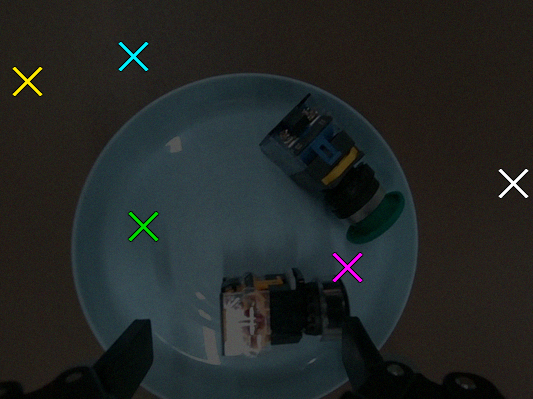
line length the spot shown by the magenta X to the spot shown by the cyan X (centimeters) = 17.4
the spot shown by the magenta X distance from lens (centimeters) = 19.7
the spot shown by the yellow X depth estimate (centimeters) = 17.0
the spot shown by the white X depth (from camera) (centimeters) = 21.5
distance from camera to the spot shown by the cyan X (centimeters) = 17.7
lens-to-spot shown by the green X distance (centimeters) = 17.8
